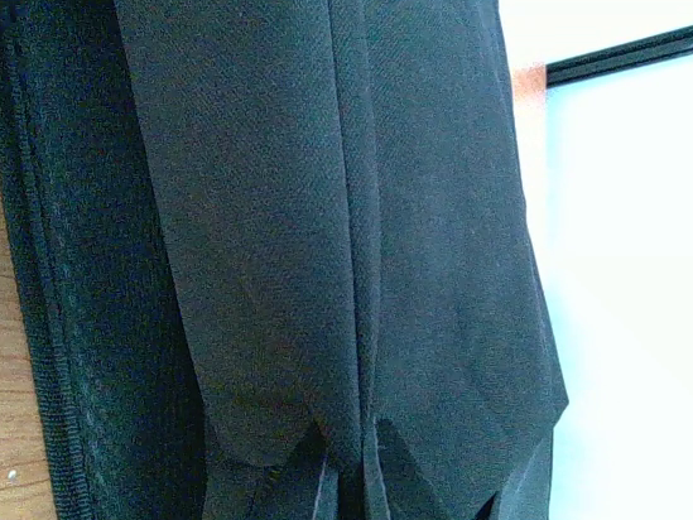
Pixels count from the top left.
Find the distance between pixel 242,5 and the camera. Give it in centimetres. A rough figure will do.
10 centimetres

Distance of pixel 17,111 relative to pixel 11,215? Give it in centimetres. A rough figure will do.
3 centimetres

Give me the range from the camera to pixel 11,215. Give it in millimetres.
157 millimetres

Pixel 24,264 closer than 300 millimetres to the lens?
Yes

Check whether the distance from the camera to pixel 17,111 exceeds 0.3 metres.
No

